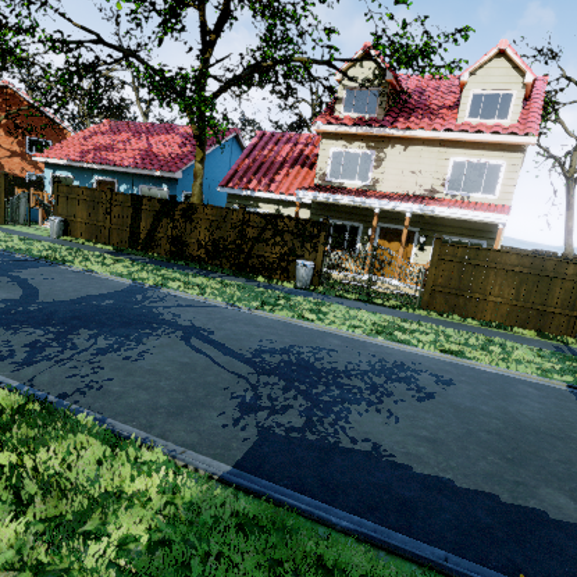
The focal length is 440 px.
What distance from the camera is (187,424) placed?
5392mm

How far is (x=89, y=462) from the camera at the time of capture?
432 cm

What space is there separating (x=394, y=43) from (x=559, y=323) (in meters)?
11.3

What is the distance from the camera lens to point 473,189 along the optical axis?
58.0 feet

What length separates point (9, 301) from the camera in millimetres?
9697

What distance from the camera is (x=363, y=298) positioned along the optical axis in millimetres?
15250

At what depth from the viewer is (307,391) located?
697cm

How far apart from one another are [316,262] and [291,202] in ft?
20.9

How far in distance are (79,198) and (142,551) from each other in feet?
66.8

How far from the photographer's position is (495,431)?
253 inches

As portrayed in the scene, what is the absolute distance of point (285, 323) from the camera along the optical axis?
37.1 ft

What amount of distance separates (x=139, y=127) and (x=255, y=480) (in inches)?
1170

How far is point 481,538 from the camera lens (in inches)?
159

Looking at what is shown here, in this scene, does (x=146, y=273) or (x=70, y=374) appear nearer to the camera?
(x=70, y=374)

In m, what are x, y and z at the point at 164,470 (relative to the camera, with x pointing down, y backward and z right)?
(1.84, -4.34, -1.24)

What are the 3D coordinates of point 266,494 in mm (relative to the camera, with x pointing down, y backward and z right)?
(2001, -4177, -215)

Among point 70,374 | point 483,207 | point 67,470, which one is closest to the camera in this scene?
point 67,470

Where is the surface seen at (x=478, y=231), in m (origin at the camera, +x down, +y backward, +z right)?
(-2.17, -17.66, 7.45)

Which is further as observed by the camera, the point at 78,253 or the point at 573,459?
the point at 78,253

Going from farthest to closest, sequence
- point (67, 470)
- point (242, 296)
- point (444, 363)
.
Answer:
point (242, 296) → point (444, 363) → point (67, 470)

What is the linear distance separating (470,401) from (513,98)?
1381 centimetres

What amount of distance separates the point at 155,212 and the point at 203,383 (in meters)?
13.8

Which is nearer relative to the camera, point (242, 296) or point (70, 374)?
point (70, 374)
